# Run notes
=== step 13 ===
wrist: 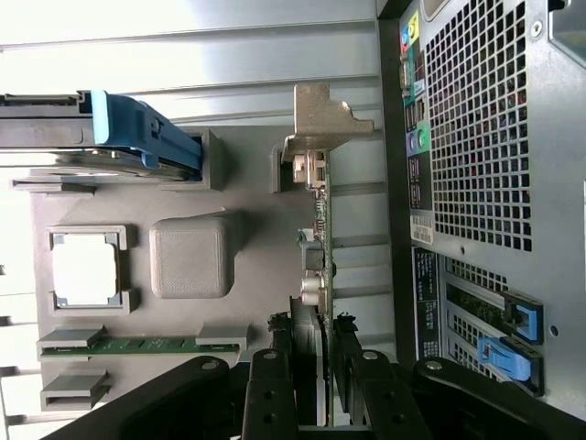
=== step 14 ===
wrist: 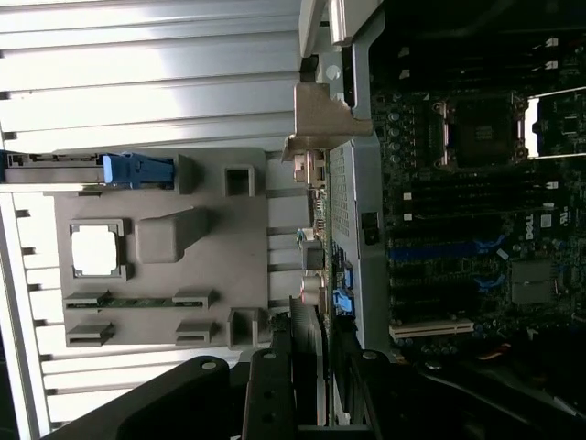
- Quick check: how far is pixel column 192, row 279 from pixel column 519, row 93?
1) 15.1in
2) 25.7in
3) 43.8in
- 1
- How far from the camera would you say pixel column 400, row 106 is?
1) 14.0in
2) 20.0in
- 1
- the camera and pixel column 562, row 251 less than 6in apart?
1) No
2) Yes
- 1
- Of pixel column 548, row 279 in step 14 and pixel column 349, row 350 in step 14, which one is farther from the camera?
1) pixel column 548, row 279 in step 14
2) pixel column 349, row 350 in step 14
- 1
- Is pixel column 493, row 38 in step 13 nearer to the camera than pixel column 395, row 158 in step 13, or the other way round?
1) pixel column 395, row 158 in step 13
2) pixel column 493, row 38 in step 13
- 2
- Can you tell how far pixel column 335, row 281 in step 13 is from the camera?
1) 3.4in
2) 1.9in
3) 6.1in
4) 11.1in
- 4
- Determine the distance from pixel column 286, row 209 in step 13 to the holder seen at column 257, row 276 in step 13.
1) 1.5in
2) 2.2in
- 2
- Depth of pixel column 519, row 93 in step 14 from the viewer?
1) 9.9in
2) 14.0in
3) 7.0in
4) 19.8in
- 2
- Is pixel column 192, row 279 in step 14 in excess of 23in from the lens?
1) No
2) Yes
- 1
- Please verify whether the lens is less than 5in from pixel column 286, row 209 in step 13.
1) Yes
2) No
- 2
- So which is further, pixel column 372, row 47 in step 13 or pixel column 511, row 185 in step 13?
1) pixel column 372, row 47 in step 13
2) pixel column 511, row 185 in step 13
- 1
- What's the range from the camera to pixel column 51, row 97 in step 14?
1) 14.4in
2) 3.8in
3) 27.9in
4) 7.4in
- 1
